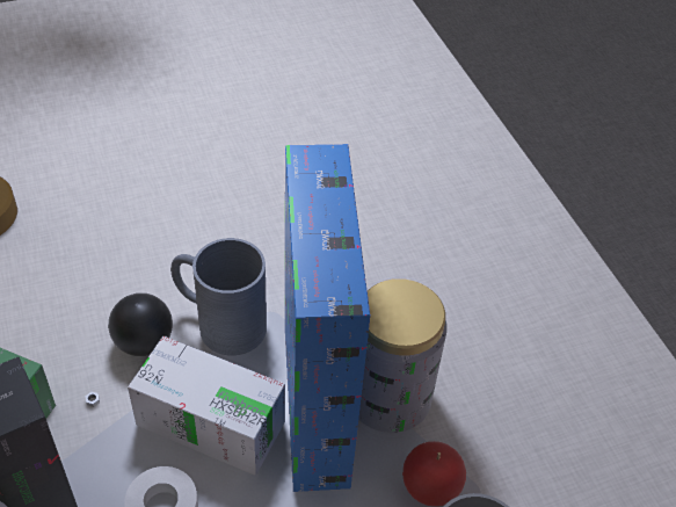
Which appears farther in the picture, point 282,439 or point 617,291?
point 617,291

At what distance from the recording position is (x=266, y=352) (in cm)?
100.4

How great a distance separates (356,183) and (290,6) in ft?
1.309

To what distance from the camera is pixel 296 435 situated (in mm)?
819

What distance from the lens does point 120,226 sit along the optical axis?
3.663 ft

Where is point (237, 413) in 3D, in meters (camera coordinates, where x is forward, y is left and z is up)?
(0.872, 0.094, -0.150)

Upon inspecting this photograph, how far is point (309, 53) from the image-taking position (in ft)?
4.449

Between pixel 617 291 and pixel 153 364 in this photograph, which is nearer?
pixel 153 364

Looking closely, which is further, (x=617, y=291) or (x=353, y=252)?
(x=617, y=291)

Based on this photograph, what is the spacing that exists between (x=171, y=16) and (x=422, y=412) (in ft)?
2.545

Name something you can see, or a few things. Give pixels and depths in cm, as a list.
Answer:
- ball [139, 324]: 94.9 cm
- box [9, 450]: 72.4 cm

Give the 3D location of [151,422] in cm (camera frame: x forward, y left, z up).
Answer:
(92.0, 18.4, -16.7)

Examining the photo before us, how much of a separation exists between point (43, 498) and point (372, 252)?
18.74 inches

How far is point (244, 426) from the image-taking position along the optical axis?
0.863 m

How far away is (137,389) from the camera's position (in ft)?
2.902

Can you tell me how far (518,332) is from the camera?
1038 mm

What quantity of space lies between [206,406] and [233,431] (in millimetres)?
37

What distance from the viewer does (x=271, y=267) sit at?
3.559ft
